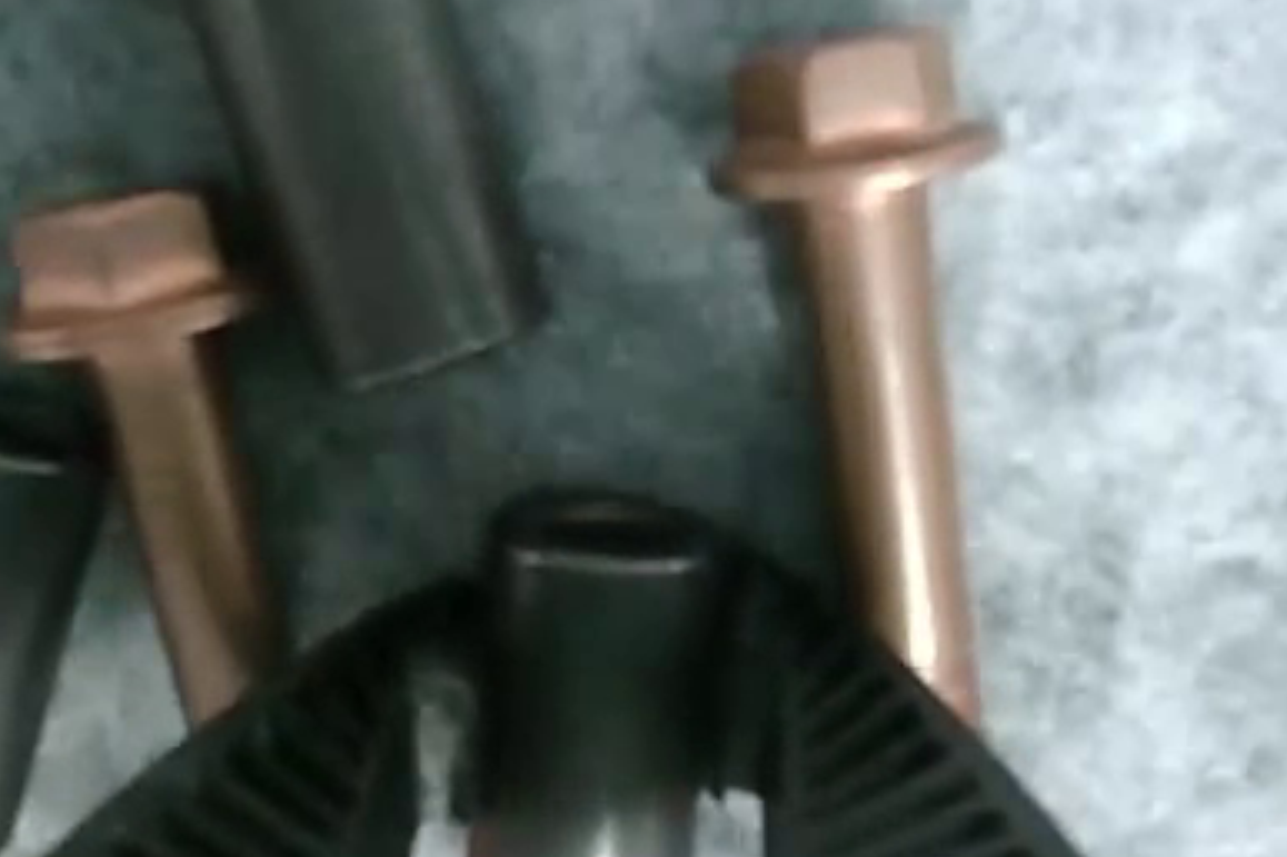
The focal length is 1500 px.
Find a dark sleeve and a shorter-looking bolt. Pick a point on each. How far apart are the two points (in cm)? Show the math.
Dark sleeve: at (588, 718), depth ≈ 10.6 cm
Shorter-looking bolt: at (165, 418), depth ≈ 10.7 cm
Offset across the image ≈ 3.7 cm
Depth offset = 10.7 - 10.6 = 0.1 cm
Straight-line distance = √(offset across the image² + depth offset²) = √(3.7² + 0.1²) = 3.7 cm
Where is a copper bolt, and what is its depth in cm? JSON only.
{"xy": [878, 385], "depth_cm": 10.6}
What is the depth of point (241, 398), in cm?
11.8
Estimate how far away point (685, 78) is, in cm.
11.2
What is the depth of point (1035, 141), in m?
0.113
